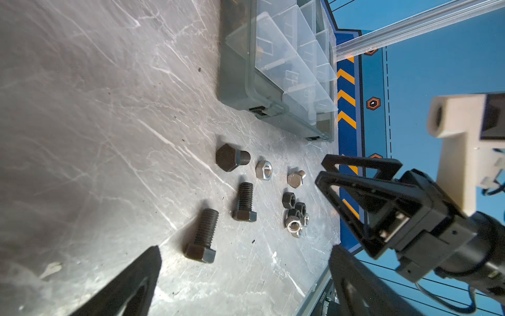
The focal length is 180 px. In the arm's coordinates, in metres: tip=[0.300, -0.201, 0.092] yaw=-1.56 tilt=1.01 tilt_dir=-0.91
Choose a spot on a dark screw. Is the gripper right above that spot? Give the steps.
Dark screw: at (198, 251)
Where the gripper would land: (167, 227)
Gap right in the picture ≈ 0.017 m
Gap up in the picture ≈ -0.018 m
Picture right, in the arm's axes = (cos(yaw), sin(yaw)) = (cos(-1.56), sin(-1.56)) = (0.011, -1.000)
Picture up, in the arm's axes = (-sin(yaw), cos(yaw)) = (1.000, 0.011)
Move = gap right × picture right + gap up × picture up = 0.017 × (0.011, -1.000) + (-0.018) × (1.000, 0.011) = (-0.018, -0.017) m
Goal = tip + move = (0.300, -0.201) + (-0.018, -0.017) = (0.282, -0.218) m
Distance to move = √((-0.018)² + (-0.017)²) = 0.025 m
Lined up (within 0.02 m)? 0.025 ≥ 0.02, so no
